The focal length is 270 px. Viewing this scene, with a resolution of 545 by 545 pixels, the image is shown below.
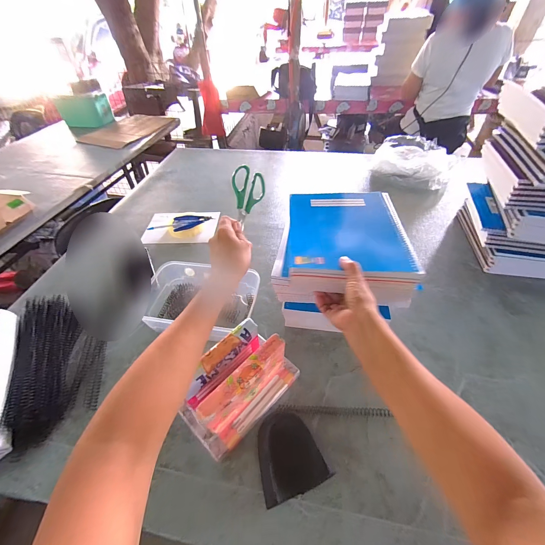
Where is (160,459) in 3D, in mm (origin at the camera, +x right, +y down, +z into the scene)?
(-171, 286, 415)

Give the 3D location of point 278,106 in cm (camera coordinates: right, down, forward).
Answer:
(4.3, -115.5, 189.5)

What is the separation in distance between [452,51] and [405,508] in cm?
174.2

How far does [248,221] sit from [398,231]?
0.437m

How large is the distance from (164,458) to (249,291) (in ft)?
1.097

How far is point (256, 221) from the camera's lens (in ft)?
2.679

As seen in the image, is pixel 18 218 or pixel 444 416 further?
pixel 18 218

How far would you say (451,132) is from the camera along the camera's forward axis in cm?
155.2

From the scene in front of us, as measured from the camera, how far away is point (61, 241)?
94.2 centimetres

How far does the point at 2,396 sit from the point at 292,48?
1.985 m

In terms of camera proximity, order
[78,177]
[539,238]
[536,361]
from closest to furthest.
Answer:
1. [536,361]
2. [539,238]
3. [78,177]

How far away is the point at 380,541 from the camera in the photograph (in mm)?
345

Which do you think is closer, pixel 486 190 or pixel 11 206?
pixel 486 190

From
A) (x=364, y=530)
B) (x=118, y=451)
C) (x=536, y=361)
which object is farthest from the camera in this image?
(x=536, y=361)

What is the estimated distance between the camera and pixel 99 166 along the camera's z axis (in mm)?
1622

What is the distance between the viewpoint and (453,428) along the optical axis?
0.254 metres

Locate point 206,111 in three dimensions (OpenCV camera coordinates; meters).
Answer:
(-0.465, -1.133, 1.914)

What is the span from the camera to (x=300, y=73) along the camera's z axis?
171.6 centimetres

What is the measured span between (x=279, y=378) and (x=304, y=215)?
0.316 metres

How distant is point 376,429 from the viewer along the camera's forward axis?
0.425 m

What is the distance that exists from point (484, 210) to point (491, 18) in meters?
1.129

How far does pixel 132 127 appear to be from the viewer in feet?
6.290

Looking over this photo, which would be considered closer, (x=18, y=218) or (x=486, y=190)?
(x=486, y=190)
